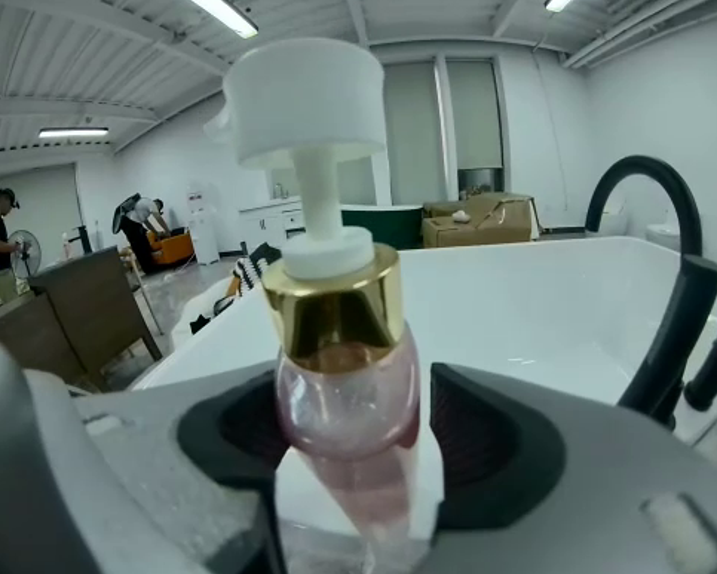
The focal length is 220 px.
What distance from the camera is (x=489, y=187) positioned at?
8.872ft

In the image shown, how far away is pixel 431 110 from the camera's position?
2.348m

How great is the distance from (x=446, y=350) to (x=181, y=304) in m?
2.498

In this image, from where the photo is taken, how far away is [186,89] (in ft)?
7.134

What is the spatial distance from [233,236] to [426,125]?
3.429m

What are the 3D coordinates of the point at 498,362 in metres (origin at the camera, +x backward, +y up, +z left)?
(-0.744, -0.293, -0.508)

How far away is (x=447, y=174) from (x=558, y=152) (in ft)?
5.591

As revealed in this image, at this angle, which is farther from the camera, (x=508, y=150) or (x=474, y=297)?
(x=508, y=150)

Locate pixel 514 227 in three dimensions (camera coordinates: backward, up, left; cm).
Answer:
(-140.4, 40.7, -114.8)

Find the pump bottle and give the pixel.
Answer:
(345,384)

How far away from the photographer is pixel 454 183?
2638mm

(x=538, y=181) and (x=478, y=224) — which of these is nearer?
(x=478, y=224)

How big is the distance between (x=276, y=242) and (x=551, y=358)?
2.945 m

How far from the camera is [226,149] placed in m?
2.835

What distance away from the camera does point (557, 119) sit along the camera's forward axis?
6.216 feet

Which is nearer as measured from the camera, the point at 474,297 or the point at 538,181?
the point at 474,297

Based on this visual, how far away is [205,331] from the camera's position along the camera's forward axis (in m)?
0.426

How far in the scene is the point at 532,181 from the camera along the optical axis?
7.799ft
